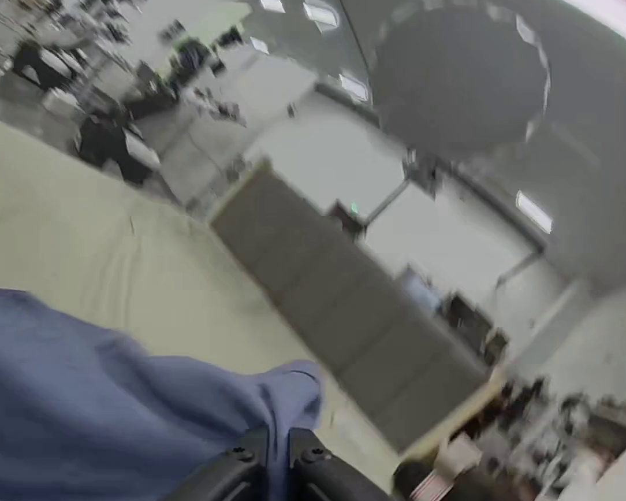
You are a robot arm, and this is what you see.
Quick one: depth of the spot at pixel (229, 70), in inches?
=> 131 inches
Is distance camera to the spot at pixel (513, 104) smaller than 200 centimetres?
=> yes
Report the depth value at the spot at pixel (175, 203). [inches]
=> 116 inches
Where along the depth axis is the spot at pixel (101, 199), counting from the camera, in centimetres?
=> 70 centimetres
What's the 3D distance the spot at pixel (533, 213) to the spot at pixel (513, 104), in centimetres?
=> 611 centimetres
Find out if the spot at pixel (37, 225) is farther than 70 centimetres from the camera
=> no
